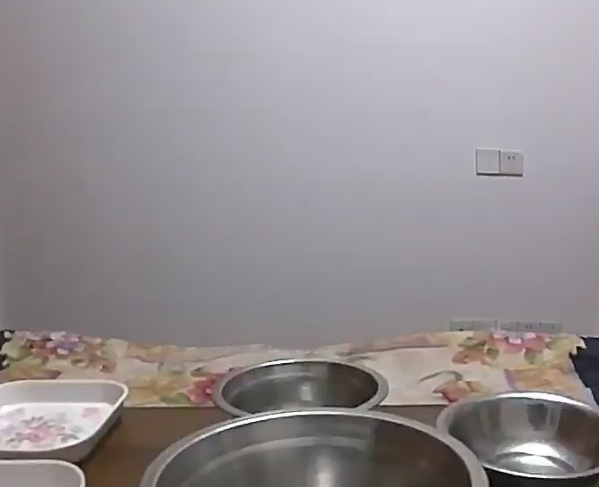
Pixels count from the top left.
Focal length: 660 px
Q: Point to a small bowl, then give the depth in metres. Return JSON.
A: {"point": [534, 445], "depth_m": 0.44}
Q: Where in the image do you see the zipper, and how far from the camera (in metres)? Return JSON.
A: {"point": null, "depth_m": null}
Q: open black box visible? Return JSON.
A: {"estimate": false}
